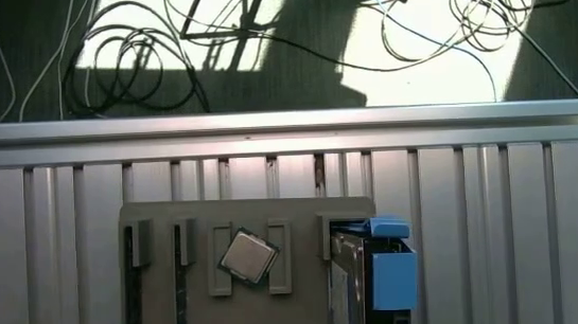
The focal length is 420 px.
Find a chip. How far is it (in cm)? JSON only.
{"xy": [248, 257], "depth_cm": 32.8}
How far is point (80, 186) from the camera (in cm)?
34.5
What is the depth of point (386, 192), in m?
0.356
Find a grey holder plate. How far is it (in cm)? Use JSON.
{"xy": [250, 322], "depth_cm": 33.8}
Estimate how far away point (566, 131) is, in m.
0.363
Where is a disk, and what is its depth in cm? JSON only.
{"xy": [390, 277], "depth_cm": 19.3}
